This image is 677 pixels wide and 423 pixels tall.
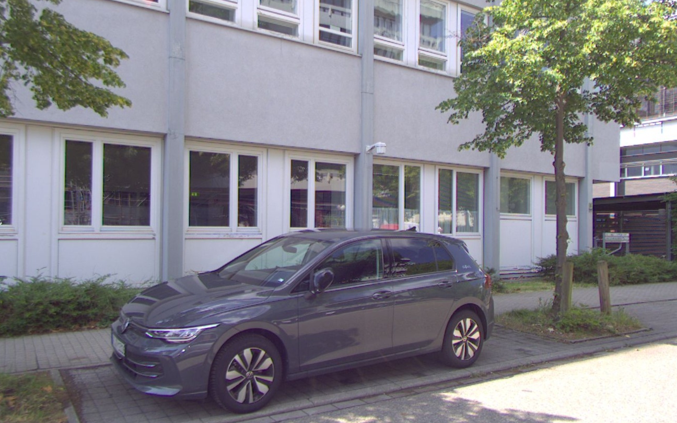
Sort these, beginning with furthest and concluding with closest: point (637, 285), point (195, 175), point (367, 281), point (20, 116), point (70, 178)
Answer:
point (195, 175) → point (70, 178) → point (637, 285) → point (20, 116) → point (367, 281)

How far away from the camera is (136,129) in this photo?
925 cm

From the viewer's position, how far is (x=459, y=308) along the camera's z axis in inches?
227

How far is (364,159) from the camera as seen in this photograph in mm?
12232

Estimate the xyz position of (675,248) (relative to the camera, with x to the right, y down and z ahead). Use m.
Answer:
(11.74, 1.25, 18.97)

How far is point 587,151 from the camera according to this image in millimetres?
17813

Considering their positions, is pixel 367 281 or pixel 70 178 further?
pixel 70 178

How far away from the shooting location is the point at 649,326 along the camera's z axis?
811 centimetres

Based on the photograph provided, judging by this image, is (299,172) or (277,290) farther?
(299,172)

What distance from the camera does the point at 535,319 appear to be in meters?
7.89

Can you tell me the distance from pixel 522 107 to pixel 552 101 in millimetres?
761

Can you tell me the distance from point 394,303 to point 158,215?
620 centimetres

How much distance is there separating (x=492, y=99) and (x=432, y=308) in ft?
12.6

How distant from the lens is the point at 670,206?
19417 millimetres

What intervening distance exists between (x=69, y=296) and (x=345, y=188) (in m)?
6.84

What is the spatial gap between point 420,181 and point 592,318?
261 inches

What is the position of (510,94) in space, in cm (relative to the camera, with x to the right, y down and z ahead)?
(250, -164, 776)

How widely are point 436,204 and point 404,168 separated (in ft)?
5.62

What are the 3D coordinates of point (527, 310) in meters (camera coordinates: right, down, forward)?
(3.01, 1.54, 8.49)

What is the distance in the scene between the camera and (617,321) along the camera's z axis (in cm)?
799

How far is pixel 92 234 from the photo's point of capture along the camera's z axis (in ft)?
29.5

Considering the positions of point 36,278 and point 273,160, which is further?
point 273,160

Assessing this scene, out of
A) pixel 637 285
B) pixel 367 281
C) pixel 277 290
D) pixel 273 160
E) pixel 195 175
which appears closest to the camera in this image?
pixel 277 290
